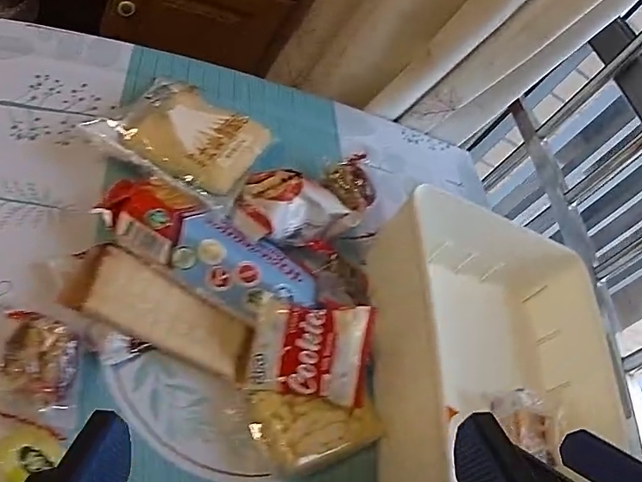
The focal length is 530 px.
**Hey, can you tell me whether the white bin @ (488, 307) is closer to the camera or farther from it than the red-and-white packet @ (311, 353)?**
Farther.

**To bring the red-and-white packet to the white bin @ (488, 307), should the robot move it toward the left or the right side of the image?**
Right.

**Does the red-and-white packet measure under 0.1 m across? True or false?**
True.

